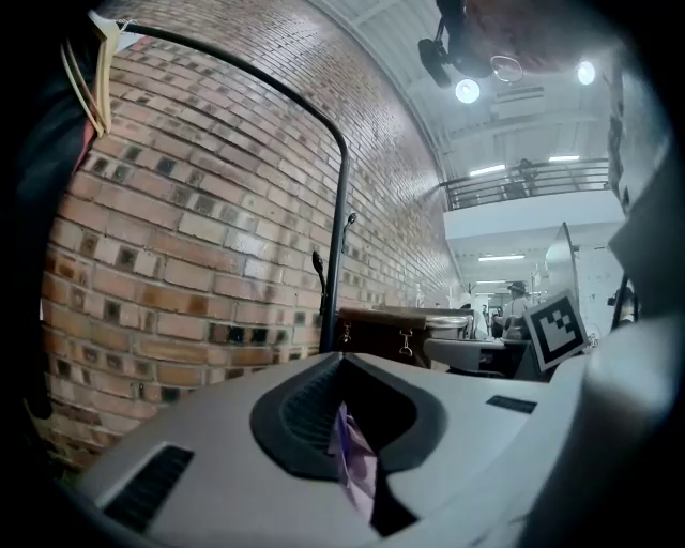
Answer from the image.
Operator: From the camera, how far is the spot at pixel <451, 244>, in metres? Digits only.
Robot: 3.14
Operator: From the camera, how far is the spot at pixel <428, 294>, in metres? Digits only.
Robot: 1.68
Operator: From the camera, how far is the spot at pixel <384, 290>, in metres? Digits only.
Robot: 0.93
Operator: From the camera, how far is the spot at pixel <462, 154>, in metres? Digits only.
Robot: 3.63
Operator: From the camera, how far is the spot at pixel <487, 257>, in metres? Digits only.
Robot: 3.78
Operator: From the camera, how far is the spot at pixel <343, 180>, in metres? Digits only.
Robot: 0.37
